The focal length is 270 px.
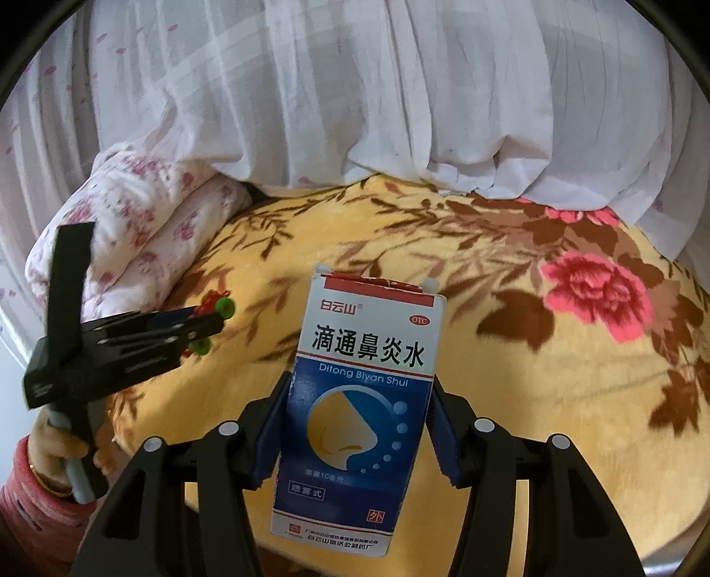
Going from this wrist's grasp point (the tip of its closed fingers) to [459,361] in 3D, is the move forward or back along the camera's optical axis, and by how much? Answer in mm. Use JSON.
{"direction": "forward", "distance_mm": 133}

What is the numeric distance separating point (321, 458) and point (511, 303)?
0.959ft

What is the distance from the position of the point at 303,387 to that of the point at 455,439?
5.6 cm

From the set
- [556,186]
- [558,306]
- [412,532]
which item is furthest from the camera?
[556,186]

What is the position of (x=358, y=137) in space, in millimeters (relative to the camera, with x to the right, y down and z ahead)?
(2, -365, 500)

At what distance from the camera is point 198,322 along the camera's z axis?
0.612 feet

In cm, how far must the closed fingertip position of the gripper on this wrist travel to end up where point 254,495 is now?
15.8

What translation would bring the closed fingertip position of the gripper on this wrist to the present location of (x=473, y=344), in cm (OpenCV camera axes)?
(12.3, 0.2, 14.3)

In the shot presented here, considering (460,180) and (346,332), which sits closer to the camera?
(346,332)

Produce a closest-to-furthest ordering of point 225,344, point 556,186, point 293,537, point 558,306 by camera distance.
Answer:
point 293,537
point 558,306
point 225,344
point 556,186

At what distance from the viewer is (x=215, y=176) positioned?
575 millimetres

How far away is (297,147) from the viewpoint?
1.643ft

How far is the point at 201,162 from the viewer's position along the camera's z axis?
1.560 feet

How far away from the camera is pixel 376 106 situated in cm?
41.4

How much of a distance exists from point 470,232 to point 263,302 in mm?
341

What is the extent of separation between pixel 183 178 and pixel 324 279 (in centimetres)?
55.7

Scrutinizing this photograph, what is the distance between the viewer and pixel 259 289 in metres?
0.396

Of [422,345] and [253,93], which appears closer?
[422,345]

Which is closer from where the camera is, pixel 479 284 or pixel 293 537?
pixel 293 537

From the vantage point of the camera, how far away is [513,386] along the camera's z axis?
223mm

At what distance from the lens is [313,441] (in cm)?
9.1

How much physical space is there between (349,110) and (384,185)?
0.187 metres

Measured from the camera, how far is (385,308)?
0.098m

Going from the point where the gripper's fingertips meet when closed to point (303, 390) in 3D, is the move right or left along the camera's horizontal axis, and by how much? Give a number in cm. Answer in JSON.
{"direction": "left", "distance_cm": 2.1}

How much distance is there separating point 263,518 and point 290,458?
0.149 m

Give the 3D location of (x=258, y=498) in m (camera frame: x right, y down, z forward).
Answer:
(-0.082, 0.159, 0.177)

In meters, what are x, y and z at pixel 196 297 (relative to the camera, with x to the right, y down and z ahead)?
(-0.295, -0.021, 0.439)
